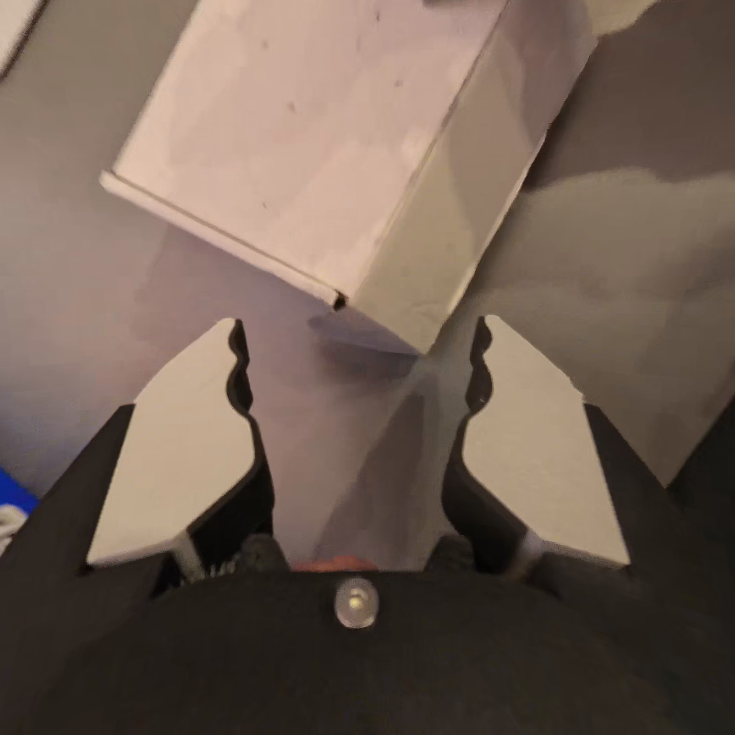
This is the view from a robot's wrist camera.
Q1. Compare the depth of point <505, 376> and the white mailer box at <300, 120>; which is closer to the camera? Format: JSON
A1. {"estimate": "point <505, 376>"}

Q2. Compare the depth of point <574, 141> and point <10, 162>; which is closer to the camera? Format: JSON
A2. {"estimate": "point <574, 141>"}

Q3. Compare the depth of point <14, 723> and point <580, 163>; which is closer to the camera? Format: JSON
A3. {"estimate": "point <14, 723>"}

